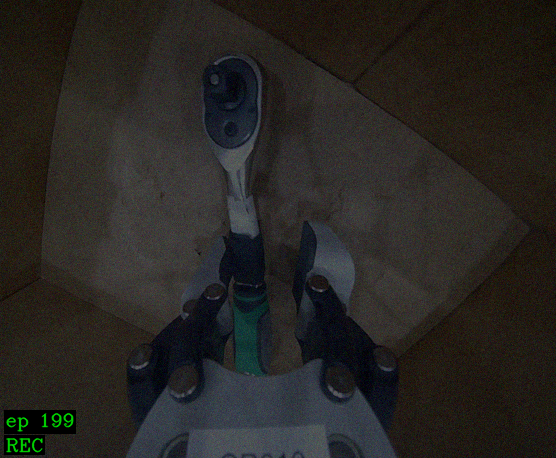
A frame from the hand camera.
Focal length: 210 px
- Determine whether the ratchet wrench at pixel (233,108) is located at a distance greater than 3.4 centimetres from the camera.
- Yep
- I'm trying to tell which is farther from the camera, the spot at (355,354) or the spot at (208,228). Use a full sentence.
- Measured from the camera, the farther of the spot at (355,354) and the spot at (208,228) is the spot at (208,228).
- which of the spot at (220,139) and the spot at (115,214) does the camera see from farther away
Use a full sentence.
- Ranking the spot at (220,139) and the spot at (115,214) by depth, the farther comes out as the spot at (115,214).
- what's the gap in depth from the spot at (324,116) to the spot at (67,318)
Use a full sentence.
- The additional distance from the camera to the spot at (67,318), beyond the spot at (324,116), is 4.2 centimetres.
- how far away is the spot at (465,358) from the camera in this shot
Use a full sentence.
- By my estimate, the spot at (465,358) is 10.9 centimetres from the camera.
